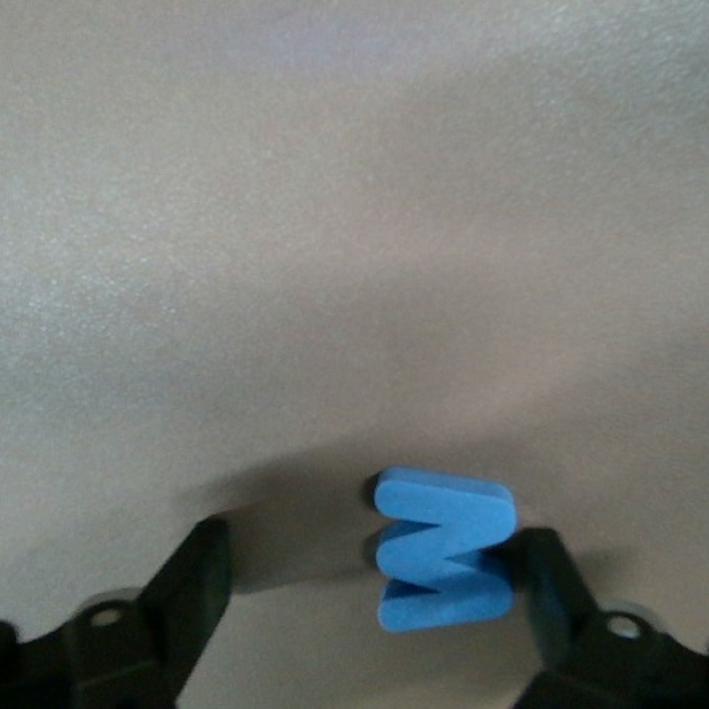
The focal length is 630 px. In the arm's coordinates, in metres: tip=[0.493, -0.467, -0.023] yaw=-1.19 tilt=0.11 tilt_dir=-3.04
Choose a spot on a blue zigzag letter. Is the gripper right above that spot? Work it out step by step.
Blue zigzag letter: at (446, 584)
Where the gripper would land: (377, 565)
Error right in the image ~ 0.018 m
Error up in the image ~ 0.009 m (measured in the arm's xy plane; from this camera angle, the point appears below the landing spot)
Image right, in the arm's axes = (cos(yaw), sin(yaw)) = (cos(-1.19), sin(-1.19)) = (0.372, -0.928)
Image up, in the arm's axes = (-sin(yaw), cos(yaw)) = (0.928, 0.372)
Move = error right * image right + error up * image up = 0.018 * (0.372, -0.928) + 0.009 * (0.928, 0.372) = (0.015, -0.013) m
Target = tip + move = (0.493, -0.467) + (0.015, -0.013) = (0.508, -0.480) m
Distance to move = sqrt(0.015**2 + (-0.013)**2) = 0.01985 m
Lined up (within 0.02 m)? 0.01985 < 0.02, so yes
